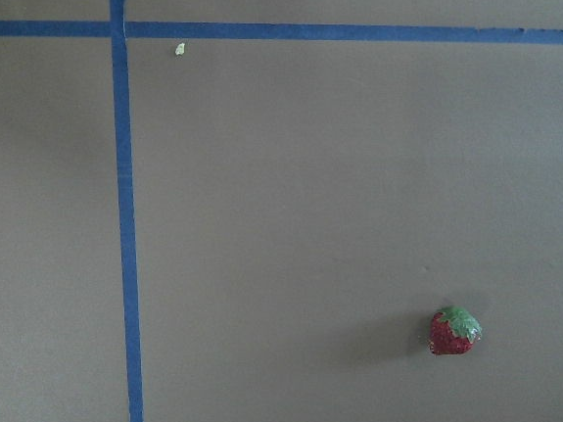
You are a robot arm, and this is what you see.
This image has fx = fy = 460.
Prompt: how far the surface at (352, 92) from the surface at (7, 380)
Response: around 30.6cm

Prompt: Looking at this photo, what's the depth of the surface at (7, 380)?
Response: around 30.9cm

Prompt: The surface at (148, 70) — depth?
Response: around 29.2cm

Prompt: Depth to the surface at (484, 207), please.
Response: around 31.9cm

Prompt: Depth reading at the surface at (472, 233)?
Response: around 32.0cm

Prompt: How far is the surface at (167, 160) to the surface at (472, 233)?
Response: around 21.5cm

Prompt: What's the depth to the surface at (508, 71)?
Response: around 30.9cm

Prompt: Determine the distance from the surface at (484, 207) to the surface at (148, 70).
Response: around 24.4cm

